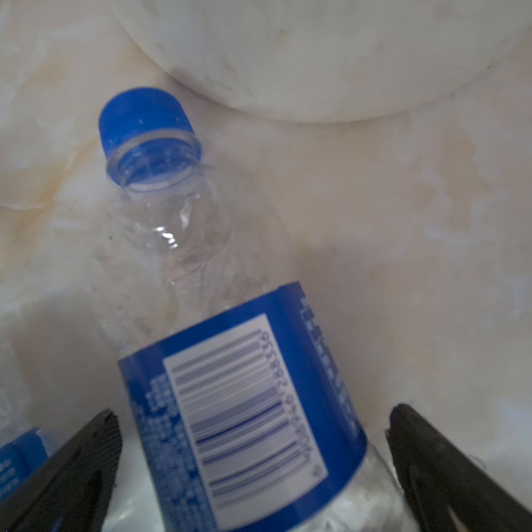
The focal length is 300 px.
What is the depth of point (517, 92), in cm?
12.0
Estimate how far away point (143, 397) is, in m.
0.069
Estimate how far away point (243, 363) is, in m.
0.064
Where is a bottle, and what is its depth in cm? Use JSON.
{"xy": [261, 455], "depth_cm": 6.1}
